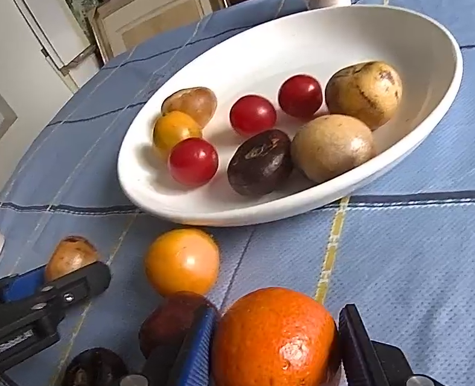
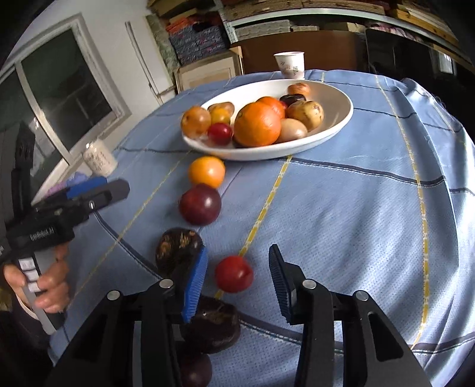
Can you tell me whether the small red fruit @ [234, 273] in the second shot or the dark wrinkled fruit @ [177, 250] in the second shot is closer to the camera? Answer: Pretty sure it's the small red fruit.
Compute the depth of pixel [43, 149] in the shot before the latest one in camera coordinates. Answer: Roughly 51.0 cm.
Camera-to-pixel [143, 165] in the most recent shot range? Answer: 30.5 cm, roughly.
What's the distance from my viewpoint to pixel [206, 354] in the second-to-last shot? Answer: Its depth is about 10.2 cm.
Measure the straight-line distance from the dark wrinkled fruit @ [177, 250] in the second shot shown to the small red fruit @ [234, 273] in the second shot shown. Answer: Roughly 5.3 cm.
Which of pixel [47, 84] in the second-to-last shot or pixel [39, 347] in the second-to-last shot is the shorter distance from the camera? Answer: That would be pixel [39, 347] in the second-to-last shot.
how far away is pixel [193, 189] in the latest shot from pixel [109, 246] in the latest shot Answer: Somewhere around 15.8 cm.
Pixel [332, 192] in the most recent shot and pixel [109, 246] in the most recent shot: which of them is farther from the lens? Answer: Pixel [109, 246] in the most recent shot is further away.
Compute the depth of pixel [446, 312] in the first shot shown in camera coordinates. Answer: Looks like 13.1 cm.
